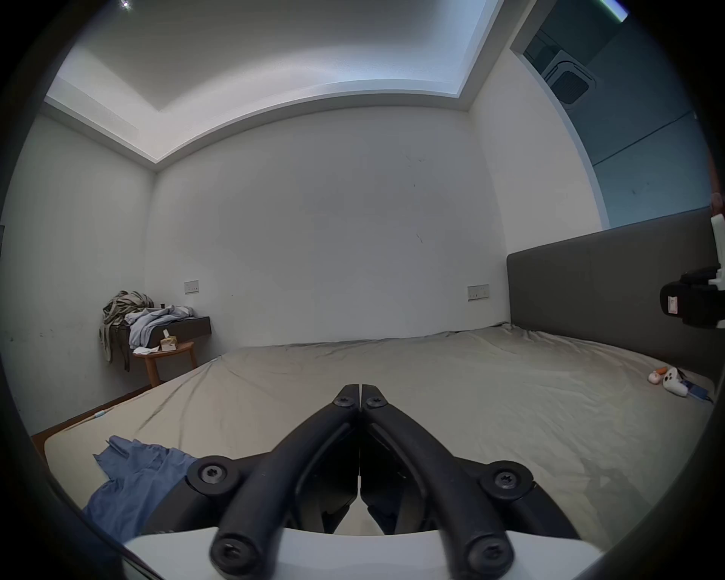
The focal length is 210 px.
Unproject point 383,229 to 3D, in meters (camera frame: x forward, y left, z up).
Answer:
(1.384, -0.134, 0.407)

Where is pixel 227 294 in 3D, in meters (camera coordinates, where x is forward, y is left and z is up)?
(1.409, 1.008, -0.026)

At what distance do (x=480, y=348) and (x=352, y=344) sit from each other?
75.3cm

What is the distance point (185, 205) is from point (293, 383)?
1870 mm

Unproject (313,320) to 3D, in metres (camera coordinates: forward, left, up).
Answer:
(1.395, 0.326, -0.196)

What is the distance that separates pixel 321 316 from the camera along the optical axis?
54.88 inches

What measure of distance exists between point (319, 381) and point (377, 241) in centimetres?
94.6

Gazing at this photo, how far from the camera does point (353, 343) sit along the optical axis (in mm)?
1336

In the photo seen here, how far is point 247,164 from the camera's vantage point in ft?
4.599

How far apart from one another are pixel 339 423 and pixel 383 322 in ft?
4.356

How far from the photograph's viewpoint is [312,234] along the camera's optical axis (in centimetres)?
139.3

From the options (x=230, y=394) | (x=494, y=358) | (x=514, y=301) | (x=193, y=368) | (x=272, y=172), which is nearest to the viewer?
(x=230, y=394)

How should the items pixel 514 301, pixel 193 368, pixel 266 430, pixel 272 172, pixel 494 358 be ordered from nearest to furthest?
pixel 266 430 → pixel 494 358 → pixel 193 368 → pixel 514 301 → pixel 272 172

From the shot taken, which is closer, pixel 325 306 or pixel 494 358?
pixel 494 358

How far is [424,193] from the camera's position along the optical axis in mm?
1376

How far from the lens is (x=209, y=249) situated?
55.53 inches

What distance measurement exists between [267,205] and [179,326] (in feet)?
3.429

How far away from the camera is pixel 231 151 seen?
4.609 feet

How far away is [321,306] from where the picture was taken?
139.4cm

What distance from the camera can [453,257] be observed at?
137.4cm

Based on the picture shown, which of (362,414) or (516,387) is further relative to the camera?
(516,387)

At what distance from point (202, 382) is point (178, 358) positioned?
1.799 feet

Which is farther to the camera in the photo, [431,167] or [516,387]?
[431,167]
